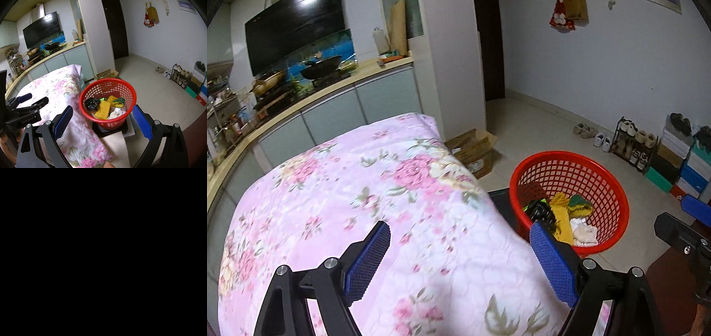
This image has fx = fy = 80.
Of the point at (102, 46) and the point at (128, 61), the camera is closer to the point at (102, 46).
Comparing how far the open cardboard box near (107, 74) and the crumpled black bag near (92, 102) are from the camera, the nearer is the crumpled black bag.
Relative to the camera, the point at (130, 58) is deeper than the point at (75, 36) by 0.7 metres.
